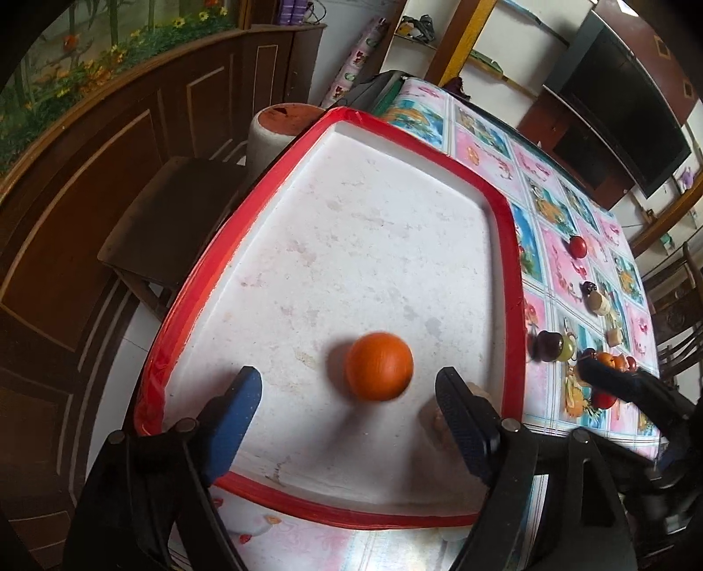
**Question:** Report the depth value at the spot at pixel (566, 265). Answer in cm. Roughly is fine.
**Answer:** 28 centimetres

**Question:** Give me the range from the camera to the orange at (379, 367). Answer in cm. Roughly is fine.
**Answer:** 11 centimetres

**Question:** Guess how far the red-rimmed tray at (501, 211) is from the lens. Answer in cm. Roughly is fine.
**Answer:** 24 centimetres

